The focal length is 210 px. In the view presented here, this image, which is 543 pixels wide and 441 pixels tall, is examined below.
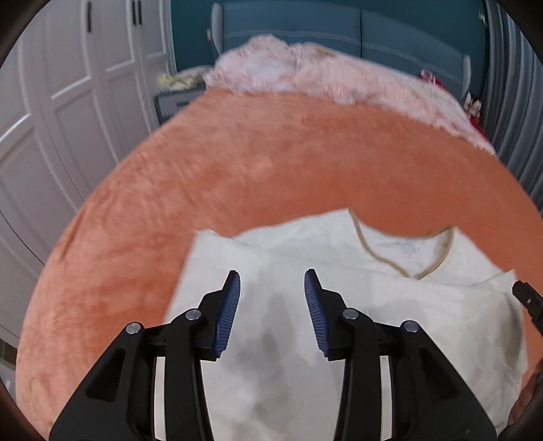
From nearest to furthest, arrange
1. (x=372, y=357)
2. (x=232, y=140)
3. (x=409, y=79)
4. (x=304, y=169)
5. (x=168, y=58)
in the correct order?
1. (x=372, y=357)
2. (x=304, y=169)
3. (x=232, y=140)
4. (x=409, y=79)
5. (x=168, y=58)

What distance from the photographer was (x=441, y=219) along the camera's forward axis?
0.30 meters

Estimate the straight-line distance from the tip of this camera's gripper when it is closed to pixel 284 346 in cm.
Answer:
8.1

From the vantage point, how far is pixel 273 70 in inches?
30.96

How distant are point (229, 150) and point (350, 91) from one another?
2.232 feet

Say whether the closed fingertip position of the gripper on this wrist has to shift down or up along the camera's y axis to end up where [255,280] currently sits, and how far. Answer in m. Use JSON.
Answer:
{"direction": "down", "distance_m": 0.026}

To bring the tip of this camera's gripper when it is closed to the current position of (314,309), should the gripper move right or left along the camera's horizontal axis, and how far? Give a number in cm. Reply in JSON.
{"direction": "right", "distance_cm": 2.0}

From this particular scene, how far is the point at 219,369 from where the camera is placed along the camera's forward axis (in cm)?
14.0

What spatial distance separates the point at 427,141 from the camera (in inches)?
22.02

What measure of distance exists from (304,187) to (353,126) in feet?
1.23

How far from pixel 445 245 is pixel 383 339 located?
0.28 m

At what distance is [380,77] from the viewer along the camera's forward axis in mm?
751

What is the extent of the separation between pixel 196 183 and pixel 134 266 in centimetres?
18.5

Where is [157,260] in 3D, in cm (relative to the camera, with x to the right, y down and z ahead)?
(-15.1, 5.3, 24.4)

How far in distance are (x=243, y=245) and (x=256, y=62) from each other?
96.4cm

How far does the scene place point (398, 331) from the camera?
6.2 centimetres

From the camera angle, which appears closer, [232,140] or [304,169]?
[304,169]

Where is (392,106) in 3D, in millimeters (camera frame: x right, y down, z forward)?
(572, -544, 764)

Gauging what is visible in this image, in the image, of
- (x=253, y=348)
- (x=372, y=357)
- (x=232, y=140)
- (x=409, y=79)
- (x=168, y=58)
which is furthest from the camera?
(x=168, y=58)

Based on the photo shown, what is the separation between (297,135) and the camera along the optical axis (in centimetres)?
49.9

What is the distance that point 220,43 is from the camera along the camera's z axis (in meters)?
0.96

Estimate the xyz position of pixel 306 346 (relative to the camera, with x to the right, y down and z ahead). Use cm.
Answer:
(3.0, 11.1, 15.8)

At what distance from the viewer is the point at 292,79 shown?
0.78 metres

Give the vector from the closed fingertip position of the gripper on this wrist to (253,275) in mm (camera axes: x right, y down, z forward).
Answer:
(-19, 21, 78)

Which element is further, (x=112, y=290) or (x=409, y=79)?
(x=409, y=79)

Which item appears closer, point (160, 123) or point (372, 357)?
point (372, 357)

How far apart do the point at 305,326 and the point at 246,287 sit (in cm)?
6.8
